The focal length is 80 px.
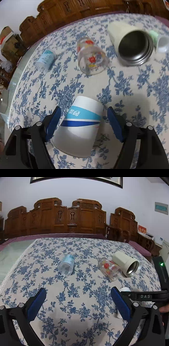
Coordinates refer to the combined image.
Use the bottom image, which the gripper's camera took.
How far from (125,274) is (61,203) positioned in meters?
1.438

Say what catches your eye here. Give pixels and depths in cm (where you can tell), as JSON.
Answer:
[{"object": "bench", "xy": [70, 223], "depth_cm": 124.1}, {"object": "carved wooden settee", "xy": [66, 218], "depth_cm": 119.9}, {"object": "small green sign", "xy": [161, 208]}]

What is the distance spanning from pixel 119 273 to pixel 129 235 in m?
0.753

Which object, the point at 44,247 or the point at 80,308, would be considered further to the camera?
the point at 44,247

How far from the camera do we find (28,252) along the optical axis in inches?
17.16

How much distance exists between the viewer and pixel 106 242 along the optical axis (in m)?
0.722

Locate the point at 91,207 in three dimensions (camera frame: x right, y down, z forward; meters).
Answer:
(0.140, -0.961, 1.178)

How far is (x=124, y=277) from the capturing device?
34.2 centimetres

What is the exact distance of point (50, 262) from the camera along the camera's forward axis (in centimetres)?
37.2

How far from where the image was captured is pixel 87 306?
21.4 cm

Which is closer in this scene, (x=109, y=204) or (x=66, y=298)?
(x=66, y=298)

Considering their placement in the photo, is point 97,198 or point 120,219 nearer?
point 97,198

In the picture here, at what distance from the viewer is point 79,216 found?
1.218 m

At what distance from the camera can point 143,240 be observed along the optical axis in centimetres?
125.1

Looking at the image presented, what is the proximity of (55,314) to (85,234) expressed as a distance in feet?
4.093

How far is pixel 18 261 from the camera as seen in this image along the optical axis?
13.60 inches

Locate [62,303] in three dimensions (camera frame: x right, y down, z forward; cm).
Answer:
(-6.4, 12.8, 21.1)

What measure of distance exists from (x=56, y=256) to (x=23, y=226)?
1.348 meters
